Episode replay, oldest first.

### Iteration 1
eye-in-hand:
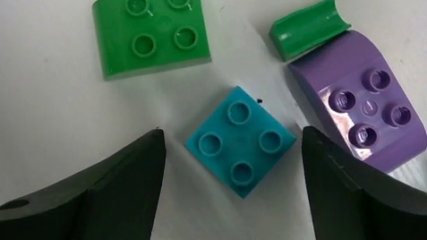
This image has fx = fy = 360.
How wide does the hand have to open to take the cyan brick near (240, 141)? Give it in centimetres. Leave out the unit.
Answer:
3.1

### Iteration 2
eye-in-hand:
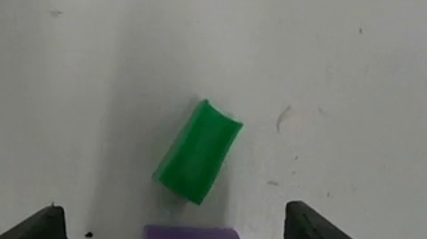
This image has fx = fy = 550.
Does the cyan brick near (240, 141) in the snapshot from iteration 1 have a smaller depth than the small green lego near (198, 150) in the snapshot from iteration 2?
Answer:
Yes.
